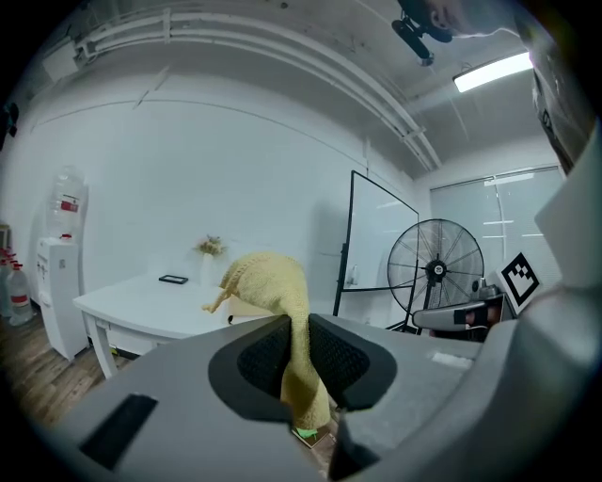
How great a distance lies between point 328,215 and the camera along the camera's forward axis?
128.0 cm

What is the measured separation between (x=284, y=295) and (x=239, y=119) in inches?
57.18

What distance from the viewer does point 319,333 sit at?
8.7 centimetres

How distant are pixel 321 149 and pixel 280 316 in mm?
1557

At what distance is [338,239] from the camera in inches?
51.92

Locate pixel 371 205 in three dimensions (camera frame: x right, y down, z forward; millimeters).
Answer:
(594, -300, 1090)

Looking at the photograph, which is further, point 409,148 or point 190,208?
point 409,148

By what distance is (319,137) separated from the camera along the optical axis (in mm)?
1272

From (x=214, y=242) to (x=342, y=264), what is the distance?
2.766 feet

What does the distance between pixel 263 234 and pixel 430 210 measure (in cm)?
272.6

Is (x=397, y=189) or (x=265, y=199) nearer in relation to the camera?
(x=265, y=199)

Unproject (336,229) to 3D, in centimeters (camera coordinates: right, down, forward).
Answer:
(34.5, -11.7, 131.0)

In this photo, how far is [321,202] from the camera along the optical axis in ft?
4.09

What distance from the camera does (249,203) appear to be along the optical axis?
38.60 inches

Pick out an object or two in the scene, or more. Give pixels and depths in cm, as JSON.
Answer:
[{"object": "cloth", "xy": [273, 292], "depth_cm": 11.2}]

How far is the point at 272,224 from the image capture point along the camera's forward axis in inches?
41.37

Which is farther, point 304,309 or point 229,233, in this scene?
point 229,233

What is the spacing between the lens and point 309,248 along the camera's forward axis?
1184 mm
